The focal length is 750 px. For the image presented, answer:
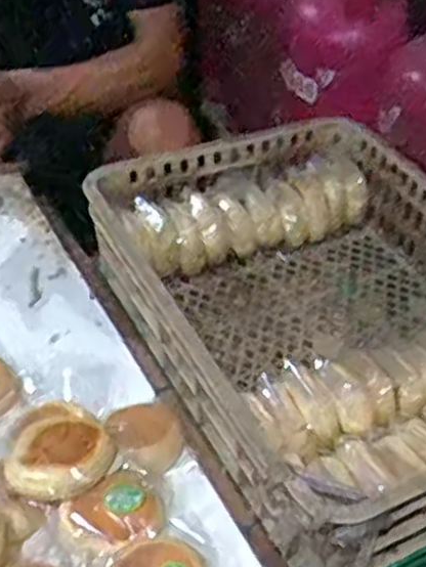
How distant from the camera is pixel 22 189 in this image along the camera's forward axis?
4.021ft

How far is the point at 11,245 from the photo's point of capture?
3.672ft

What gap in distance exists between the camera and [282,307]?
985 millimetres

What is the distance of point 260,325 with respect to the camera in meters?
0.97

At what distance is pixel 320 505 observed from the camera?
61.3 centimetres

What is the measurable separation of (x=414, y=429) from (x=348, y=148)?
481 mm

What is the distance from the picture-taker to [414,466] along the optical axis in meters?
0.70

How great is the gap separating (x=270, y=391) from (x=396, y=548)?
207 millimetres

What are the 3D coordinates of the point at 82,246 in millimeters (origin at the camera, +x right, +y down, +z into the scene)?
(-179, -47, 1103)

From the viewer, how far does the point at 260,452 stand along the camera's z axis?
653 millimetres

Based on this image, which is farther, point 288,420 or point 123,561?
point 288,420

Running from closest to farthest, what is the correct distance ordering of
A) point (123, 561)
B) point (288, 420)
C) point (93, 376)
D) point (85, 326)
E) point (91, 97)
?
1. point (123, 561)
2. point (288, 420)
3. point (93, 376)
4. point (85, 326)
5. point (91, 97)

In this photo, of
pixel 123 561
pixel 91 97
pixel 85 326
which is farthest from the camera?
pixel 91 97

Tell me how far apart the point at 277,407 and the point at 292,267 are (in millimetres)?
311

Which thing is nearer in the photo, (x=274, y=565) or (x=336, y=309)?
(x=274, y=565)

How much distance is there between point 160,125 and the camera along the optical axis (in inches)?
43.54

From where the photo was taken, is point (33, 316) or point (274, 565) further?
point (33, 316)

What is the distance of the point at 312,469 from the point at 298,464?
0.03 metres

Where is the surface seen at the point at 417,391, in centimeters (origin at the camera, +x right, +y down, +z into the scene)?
(21.8, 11.5, 78.2)

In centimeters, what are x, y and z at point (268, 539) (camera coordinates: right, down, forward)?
(5.5, 25.6, 72.5)

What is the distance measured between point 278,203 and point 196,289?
0.565 ft

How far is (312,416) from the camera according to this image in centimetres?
76.2

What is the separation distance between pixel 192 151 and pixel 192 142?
54 millimetres
